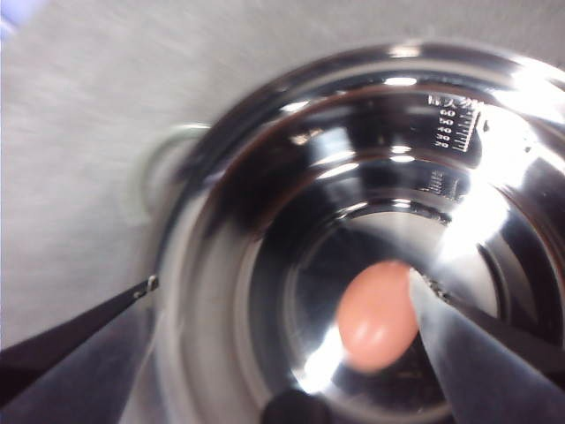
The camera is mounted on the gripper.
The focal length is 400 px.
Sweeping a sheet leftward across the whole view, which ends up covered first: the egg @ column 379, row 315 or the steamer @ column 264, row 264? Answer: the egg
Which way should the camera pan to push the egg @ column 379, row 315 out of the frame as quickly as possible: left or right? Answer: left
